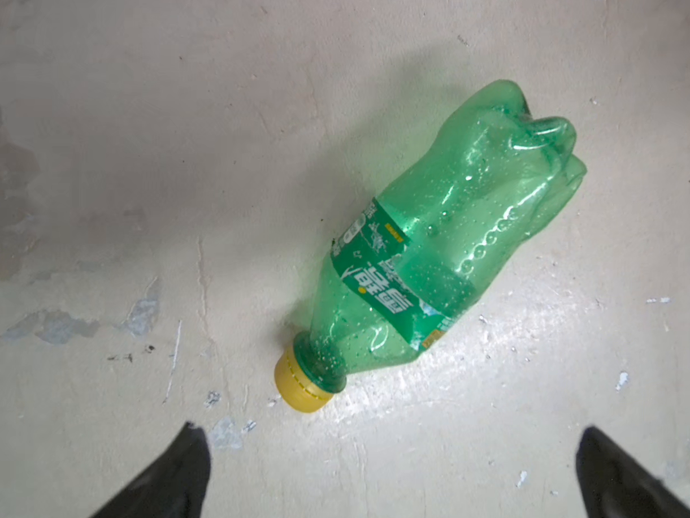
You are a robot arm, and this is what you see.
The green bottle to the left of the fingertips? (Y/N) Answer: N
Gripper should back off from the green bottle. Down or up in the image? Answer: Down
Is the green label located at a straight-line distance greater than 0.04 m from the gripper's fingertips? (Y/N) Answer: Y
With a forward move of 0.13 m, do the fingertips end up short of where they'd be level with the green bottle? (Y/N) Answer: N
